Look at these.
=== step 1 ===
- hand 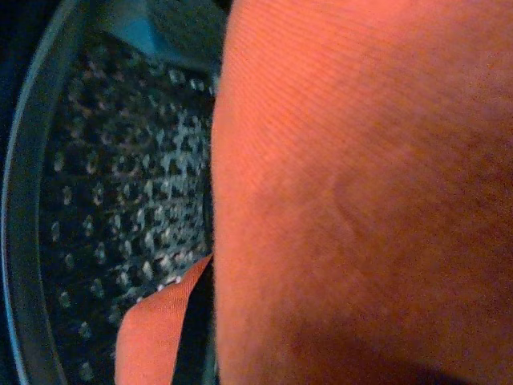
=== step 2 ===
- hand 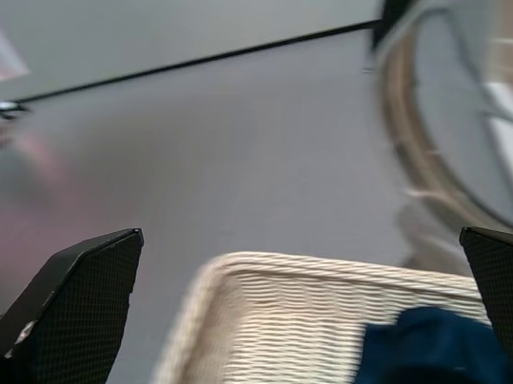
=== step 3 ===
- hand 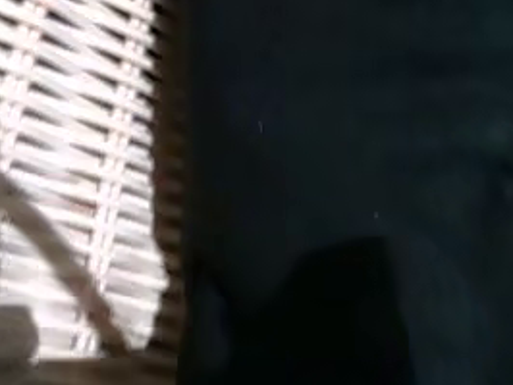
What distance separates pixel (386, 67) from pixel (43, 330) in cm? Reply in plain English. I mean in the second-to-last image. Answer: Around 38.3 cm, point to point.
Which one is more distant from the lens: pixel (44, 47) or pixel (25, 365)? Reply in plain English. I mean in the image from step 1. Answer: Pixel (25, 365) sits farther back.
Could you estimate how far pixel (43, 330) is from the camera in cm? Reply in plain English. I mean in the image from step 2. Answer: Depth: 6.5 cm.
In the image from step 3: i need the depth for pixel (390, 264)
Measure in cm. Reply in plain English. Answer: I'd say 13.8 cm.
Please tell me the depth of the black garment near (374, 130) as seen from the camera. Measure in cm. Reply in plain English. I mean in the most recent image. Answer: That's 14.4 cm.
